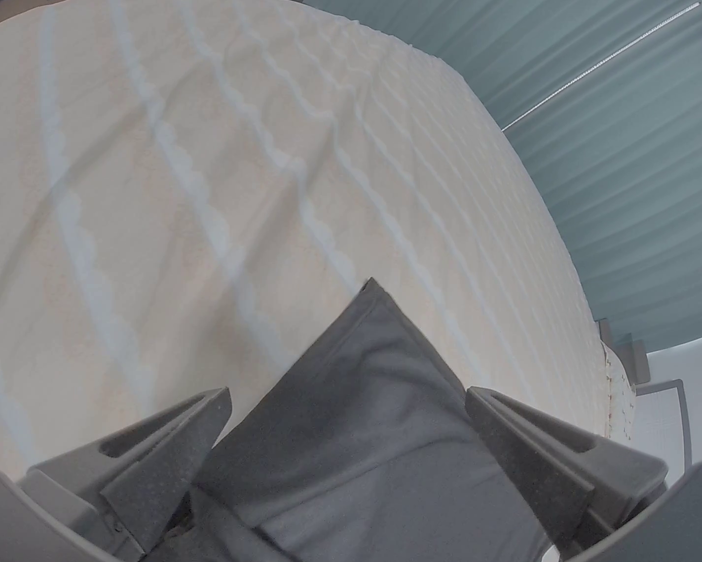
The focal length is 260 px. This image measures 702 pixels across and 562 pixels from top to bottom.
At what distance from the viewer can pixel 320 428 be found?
0.483 feet

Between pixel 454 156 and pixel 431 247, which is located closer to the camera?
pixel 431 247

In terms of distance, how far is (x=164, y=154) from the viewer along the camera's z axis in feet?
0.455

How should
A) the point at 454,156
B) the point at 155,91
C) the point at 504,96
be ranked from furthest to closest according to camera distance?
the point at 504,96, the point at 454,156, the point at 155,91

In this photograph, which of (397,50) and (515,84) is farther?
(515,84)

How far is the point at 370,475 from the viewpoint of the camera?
0.492 feet

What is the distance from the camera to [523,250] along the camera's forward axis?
0.482m

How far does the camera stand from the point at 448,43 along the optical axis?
1.004 m

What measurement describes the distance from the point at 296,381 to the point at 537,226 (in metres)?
0.807

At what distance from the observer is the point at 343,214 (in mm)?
216

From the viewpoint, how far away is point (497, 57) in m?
0.905

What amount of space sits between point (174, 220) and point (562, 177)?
5.185 ft

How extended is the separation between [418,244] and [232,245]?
188 millimetres

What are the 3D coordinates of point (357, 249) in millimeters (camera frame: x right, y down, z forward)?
(5, -27, 214)

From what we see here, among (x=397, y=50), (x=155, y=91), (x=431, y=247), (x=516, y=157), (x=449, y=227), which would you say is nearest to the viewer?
(x=155, y=91)

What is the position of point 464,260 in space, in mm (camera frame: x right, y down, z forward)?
(145, -25, 311)

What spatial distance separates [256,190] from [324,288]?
8.7 centimetres

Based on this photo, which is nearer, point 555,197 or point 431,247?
point 431,247

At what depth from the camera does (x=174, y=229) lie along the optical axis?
132mm

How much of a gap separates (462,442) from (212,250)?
10.50 inches

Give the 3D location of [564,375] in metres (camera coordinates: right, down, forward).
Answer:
(0.478, 0.217, 0.455)

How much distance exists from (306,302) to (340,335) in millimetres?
33

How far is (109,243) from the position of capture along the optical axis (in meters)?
0.108
